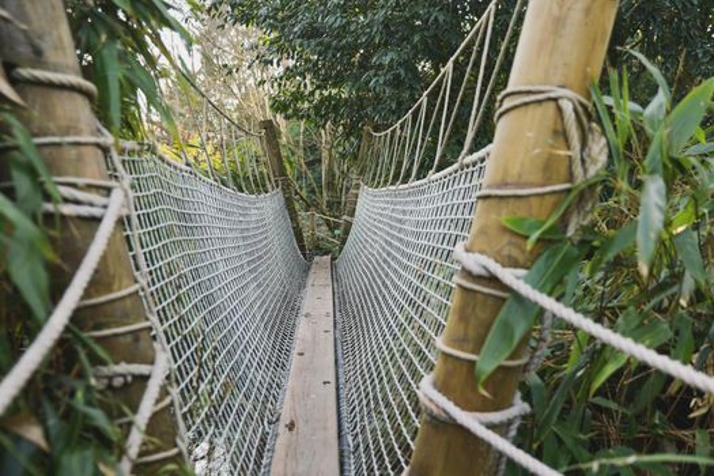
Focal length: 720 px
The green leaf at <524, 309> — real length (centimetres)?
Estimated 25.4 cm.
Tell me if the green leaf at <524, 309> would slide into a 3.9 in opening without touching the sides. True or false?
True.
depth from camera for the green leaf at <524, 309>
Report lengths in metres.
Its depth is about 1.106 m.
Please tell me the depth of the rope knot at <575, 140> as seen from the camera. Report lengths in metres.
Around 1.093 m.
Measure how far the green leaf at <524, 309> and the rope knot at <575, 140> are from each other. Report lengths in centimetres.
approx 26.9 cm
